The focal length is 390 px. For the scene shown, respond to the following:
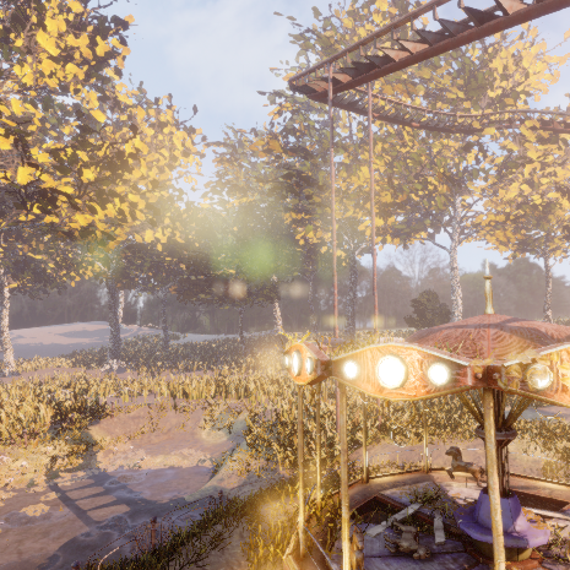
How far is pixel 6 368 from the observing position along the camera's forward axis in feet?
158

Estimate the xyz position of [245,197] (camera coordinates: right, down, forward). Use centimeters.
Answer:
(-490, -1131, 5335)

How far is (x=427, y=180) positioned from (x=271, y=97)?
22911mm

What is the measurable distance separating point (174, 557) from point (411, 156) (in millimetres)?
40449

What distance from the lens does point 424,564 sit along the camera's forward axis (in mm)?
6388

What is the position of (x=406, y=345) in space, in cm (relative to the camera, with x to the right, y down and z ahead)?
(139, 69, 431)

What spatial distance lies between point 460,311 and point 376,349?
40.4 metres

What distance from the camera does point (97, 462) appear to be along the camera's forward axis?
1825 cm

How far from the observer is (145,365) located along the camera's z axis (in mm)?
48584

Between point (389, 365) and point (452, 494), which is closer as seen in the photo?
point (389, 365)

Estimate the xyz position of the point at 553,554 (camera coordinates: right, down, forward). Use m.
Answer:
(4.85, 4.87, 6.40)

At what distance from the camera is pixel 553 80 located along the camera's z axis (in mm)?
42392

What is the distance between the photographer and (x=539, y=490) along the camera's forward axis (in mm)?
9008

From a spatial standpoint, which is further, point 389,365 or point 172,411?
point 172,411

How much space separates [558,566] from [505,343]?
4.16 m

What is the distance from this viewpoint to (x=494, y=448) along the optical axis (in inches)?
151

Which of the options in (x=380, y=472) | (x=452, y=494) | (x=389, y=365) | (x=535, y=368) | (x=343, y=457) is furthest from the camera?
(x=380, y=472)

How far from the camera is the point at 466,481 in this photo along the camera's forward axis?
373 inches

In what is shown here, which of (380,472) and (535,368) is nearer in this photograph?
(535,368)

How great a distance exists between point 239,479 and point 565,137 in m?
41.6

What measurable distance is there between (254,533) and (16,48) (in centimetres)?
3103

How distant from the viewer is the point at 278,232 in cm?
6189

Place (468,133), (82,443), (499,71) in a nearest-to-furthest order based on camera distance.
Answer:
1. (82,443)
2. (468,133)
3. (499,71)
